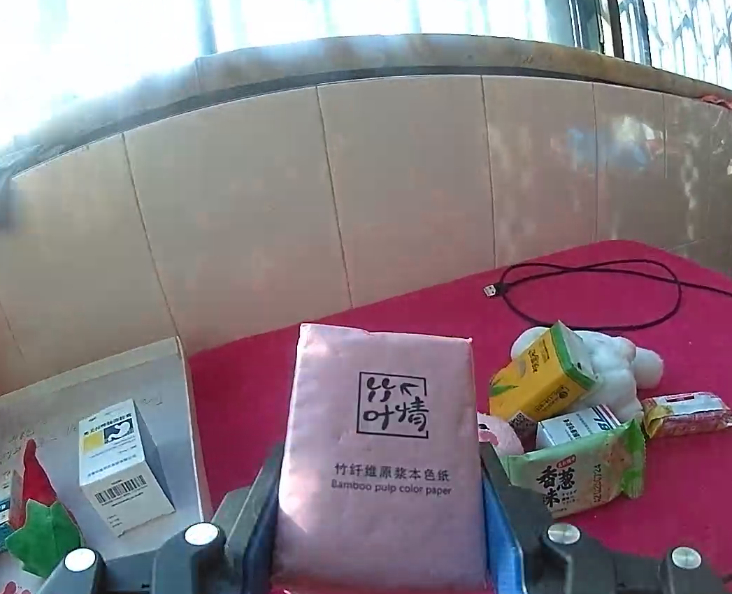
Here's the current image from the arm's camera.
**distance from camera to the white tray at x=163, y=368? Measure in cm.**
40 centimetres

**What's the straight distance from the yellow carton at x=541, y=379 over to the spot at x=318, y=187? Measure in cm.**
30 centimetres

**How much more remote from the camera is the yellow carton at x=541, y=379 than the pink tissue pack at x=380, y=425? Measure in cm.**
14 centimetres

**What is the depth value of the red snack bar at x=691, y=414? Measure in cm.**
22 centimetres

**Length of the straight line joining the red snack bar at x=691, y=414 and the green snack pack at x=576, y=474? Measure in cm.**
11 centimetres

